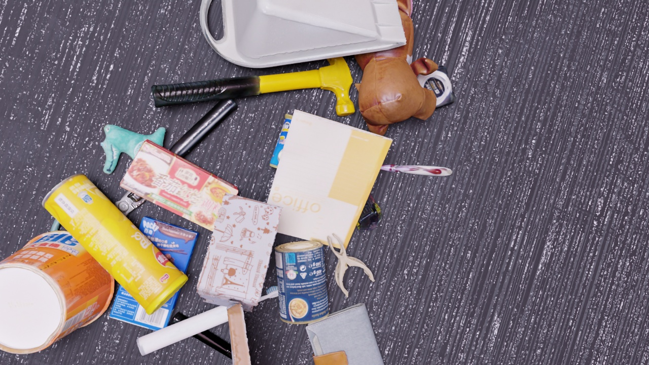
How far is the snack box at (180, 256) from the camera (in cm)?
70.3
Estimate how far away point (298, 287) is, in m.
0.667
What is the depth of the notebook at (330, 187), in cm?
69.2
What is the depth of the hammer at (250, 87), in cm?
69.9
